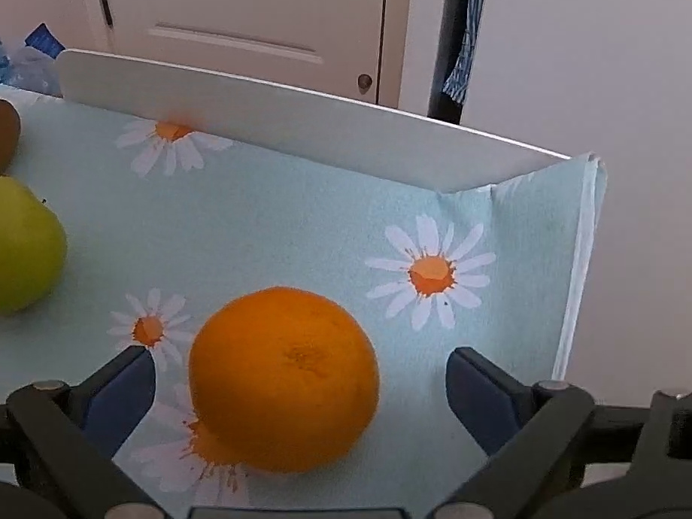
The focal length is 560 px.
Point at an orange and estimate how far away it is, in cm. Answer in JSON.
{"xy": [282, 369], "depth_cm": 15.7}
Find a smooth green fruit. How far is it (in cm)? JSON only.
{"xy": [2, 247], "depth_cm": 18.9}
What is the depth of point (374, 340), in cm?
21.0
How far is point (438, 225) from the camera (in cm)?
24.2
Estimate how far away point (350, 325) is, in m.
0.17
